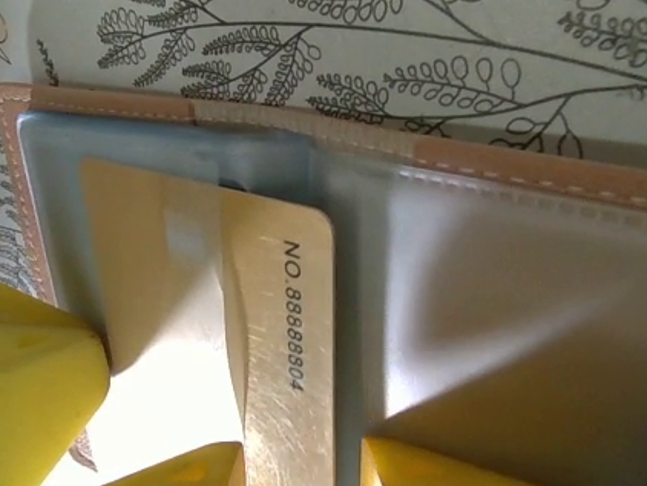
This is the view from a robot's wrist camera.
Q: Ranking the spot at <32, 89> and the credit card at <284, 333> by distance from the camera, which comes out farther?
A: spot at <32, 89>
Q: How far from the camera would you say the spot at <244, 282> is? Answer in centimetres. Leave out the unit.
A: 9.1
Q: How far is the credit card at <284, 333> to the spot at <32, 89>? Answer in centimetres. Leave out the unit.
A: 7.9
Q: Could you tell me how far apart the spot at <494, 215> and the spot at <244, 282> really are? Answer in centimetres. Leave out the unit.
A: 3.8
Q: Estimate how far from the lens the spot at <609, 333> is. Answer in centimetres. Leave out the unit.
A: 7.1
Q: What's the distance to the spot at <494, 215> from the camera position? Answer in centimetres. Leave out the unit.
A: 7.4
